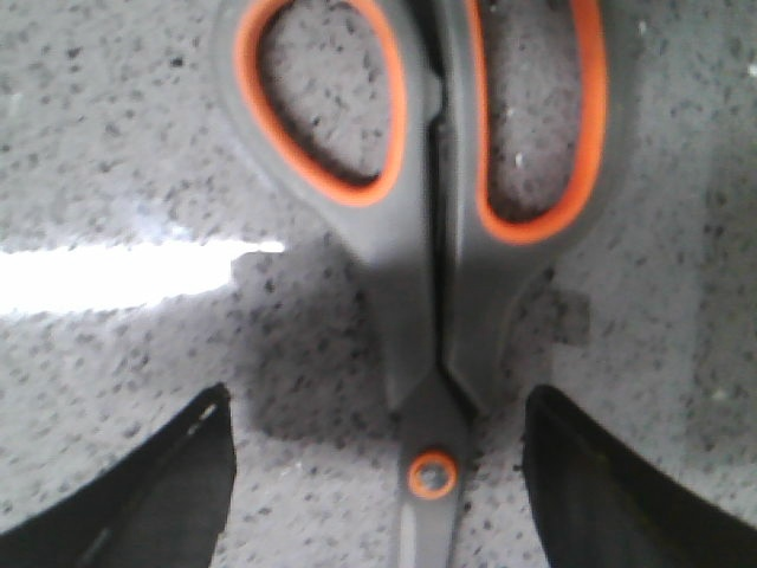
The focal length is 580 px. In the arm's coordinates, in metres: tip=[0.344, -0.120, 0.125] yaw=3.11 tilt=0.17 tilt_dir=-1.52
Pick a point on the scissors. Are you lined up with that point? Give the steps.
Scissors: at (447, 266)
Spot straight below the gripper: (386, 401)
Offset right in the picture ≈ 0.014 m
Offset up in the picture ≈ 0.031 m
Picture right, in the arm's axes = (cos(yaw), sin(yaw)) = (cos(3.11), sin(3.11)) = (-1.000, 0.032)
Picture up, in the arm's axes = (-sin(yaw), cos(yaw)) = (-0.032, -1.000)
Move = offset right * picture right + offset up * picture up = 0.014 * (-1.000, 0.032) + 0.031 * (-0.032, -1.000) = (-0.015, -0.031) m
Target = tip + move = (0.344, -0.120) + (-0.015, -0.031) = (0.329, -0.151) m
Distance to move = sqrt((-0.015)^2 + (-0.031)^2) = 0.034 m
Lined up (within 0.02 m)? 0.034 >= 0.02, so no
